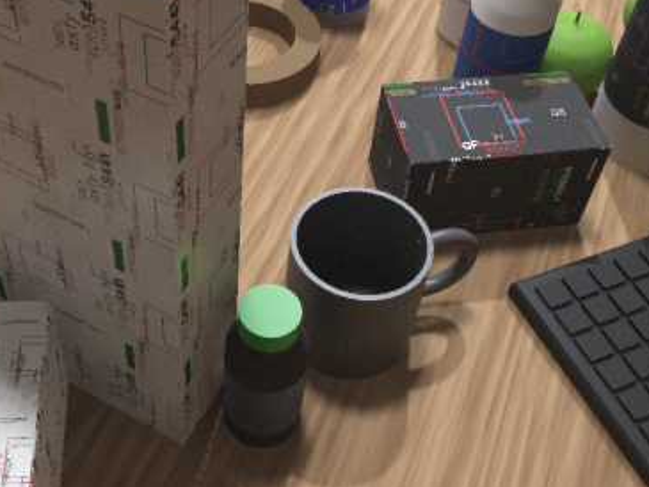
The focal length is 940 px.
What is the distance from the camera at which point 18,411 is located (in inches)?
16.52

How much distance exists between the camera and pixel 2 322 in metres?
0.447

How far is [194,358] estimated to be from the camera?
0.460 metres

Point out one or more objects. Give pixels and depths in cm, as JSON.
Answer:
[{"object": "mug", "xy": [365, 262], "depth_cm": 57.4}]

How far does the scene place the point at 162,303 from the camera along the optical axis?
40.9cm

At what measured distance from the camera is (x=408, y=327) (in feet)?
1.727

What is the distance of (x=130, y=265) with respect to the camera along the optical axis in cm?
39.9

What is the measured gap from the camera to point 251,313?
0.445 meters
